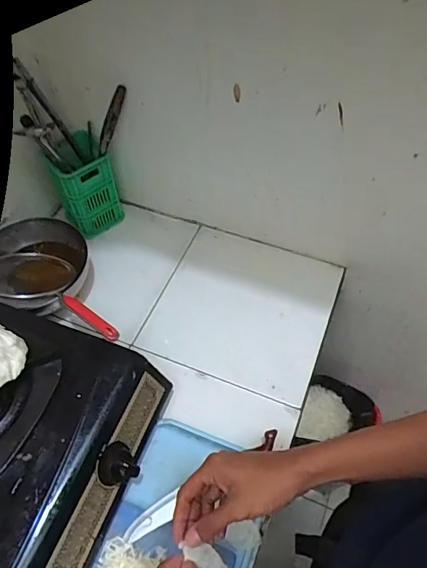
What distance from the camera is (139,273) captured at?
31.95 inches

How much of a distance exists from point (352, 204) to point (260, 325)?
0.820 ft

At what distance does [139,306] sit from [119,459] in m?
0.311

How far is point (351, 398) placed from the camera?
111.9 centimetres

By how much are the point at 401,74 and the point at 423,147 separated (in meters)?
0.127

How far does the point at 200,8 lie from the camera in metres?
0.522

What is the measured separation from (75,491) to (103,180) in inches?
20.10

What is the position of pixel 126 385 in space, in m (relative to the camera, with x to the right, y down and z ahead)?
(-0.117, 0.137, 0.598)

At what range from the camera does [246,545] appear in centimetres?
56.7

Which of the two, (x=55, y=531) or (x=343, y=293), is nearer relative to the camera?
(x=55, y=531)

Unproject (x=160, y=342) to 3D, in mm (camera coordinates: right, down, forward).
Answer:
(-89, 99, 744)

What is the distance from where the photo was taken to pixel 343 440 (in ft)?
1.406

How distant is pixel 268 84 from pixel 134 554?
62.9cm

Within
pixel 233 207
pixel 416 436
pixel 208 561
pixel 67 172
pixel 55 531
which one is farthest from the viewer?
pixel 233 207

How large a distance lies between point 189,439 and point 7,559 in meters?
0.265

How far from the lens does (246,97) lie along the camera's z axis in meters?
0.636

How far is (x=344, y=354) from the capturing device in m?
1.038

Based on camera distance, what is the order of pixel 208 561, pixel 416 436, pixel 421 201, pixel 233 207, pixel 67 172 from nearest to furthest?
pixel 416 436 < pixel 208 561 < pixel 421 201 < pixel 67 172 < pixel 233 207

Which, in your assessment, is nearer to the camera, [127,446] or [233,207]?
[127,446]

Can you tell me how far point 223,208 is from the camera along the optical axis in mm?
845

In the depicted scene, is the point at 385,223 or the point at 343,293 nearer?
the point at 385,223

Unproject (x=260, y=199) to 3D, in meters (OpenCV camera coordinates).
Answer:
(0.083, -0.152, 0.796)

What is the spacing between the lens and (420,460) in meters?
0.399
